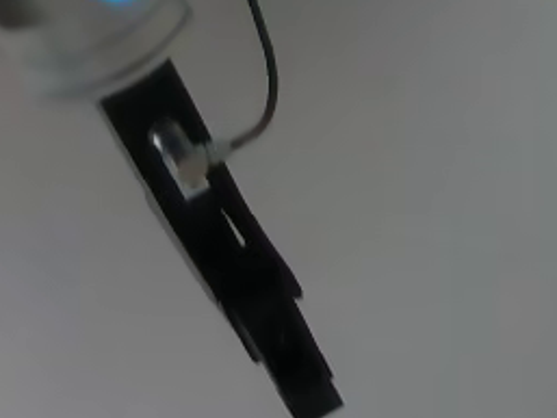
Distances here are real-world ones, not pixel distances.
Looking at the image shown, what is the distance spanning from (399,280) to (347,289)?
27 mm

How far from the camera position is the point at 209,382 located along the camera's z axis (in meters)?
0.668

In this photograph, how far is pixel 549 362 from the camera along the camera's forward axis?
59.4 centimetres

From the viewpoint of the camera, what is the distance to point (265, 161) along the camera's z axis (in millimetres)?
706

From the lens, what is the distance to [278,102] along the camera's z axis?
72.0cm

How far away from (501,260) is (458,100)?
0.092 metres

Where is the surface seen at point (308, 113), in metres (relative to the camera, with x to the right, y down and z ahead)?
(0.016, -0.051, 0.705)

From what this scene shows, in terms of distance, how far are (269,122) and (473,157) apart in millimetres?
121

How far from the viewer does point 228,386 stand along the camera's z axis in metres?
0.662

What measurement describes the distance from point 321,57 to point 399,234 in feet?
0.393

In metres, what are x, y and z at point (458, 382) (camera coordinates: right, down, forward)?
(0.081, 0.079, 0.608)

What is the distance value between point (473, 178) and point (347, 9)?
0.132 metres

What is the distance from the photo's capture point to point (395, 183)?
2.183 ft

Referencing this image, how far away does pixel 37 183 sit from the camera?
30.45 inches

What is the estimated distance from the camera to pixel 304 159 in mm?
695

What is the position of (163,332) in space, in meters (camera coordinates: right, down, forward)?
(-0.060, 0.065, 0.692)

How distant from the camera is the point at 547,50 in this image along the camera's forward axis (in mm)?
657
